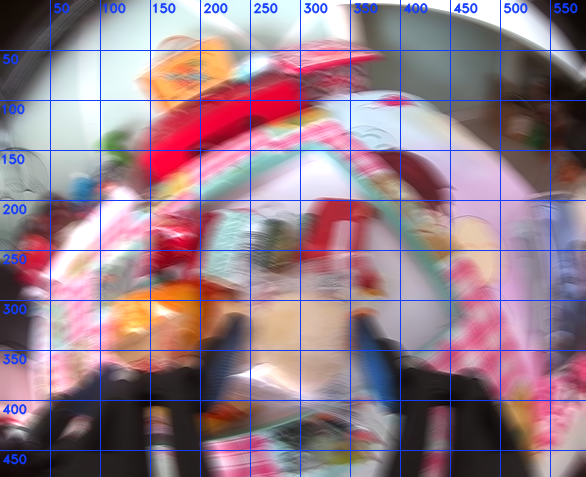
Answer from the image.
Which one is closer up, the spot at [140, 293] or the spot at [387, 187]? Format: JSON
{"answer": "spot at [140, 293]"}

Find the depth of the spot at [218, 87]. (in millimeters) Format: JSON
{"answer_mm": 466}

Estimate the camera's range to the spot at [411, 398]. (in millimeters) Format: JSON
{"answer_mm": 52}

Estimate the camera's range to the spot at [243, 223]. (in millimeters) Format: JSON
{"answer_mm": 172}

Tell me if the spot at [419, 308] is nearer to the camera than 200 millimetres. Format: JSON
{"answer": true}

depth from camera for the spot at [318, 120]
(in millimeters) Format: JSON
{"answer_mm": 294}

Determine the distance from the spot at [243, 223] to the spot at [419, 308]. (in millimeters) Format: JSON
{"answer_mm": 149}

